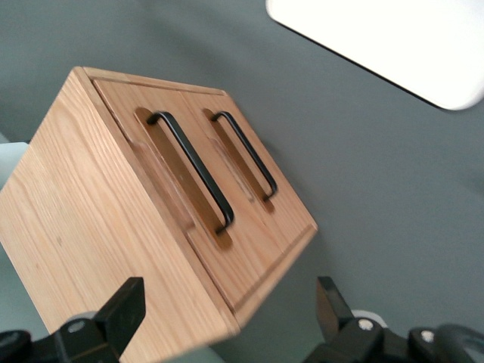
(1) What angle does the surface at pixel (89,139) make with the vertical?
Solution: 85 deg
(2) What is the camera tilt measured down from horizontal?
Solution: 59 deg
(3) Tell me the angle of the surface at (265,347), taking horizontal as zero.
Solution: 0 deg
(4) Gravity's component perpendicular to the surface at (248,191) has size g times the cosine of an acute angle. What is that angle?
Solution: 90 deg
